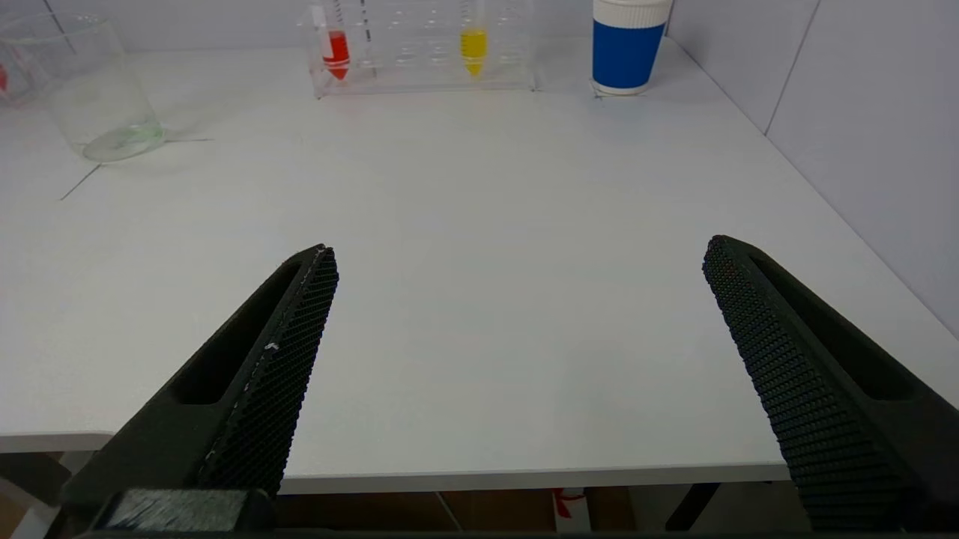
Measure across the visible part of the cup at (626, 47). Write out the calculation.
True size: about 6.2 cm
Edges: (594, 47), (659, 47)
Apparent size = 659 - 594 = 65 px
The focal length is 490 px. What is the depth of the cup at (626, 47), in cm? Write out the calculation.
Distance from the camera = focal length * true size / apparent size = 490 * 6.2 / 65 = 46.7 cm
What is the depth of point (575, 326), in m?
0.273
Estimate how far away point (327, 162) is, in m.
0.414
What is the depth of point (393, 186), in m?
0.383
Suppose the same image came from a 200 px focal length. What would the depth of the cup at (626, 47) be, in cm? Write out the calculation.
Distance from the camera = focal length * true size / apparent size = 200 * 6.2 / 65 = 19.1 cm
